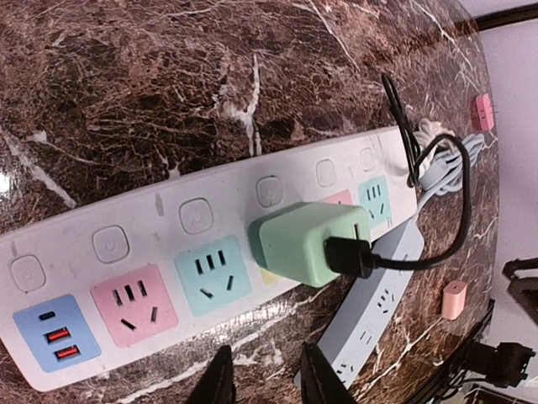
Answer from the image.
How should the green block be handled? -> Grip it firmly by its sides and move it straight in or out of the socket, without pulling on the black cable.
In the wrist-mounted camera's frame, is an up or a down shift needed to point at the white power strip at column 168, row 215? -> Camera frame says up.
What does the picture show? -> A white power strip with colorful sockets lies on a dark marbled surface, with a mint-green adapter and black cable attached and another strip beside it.
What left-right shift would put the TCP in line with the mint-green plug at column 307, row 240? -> About 1.5 cm right, I think.
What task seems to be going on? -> Plugging in or unplugging a charger
